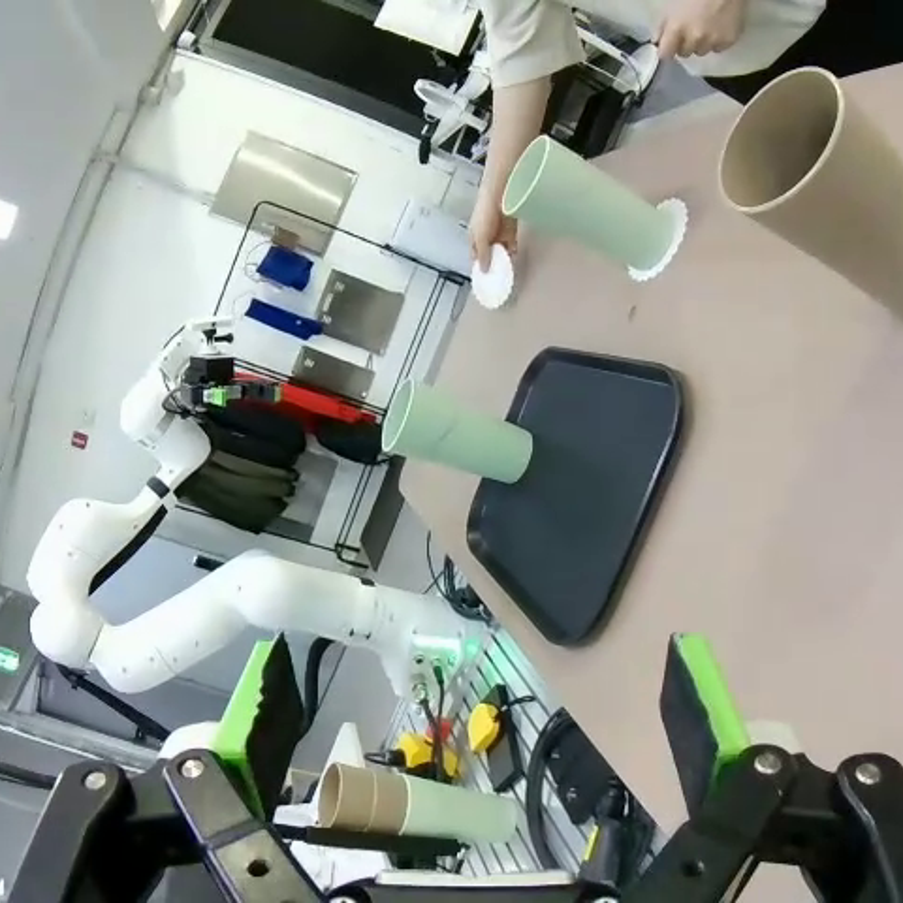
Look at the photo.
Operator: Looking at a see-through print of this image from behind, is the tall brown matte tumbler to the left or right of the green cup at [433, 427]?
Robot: left
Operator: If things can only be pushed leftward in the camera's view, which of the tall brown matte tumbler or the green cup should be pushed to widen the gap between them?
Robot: the green cup
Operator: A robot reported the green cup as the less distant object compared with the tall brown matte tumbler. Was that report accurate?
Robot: no
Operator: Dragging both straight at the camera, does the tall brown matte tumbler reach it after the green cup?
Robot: no
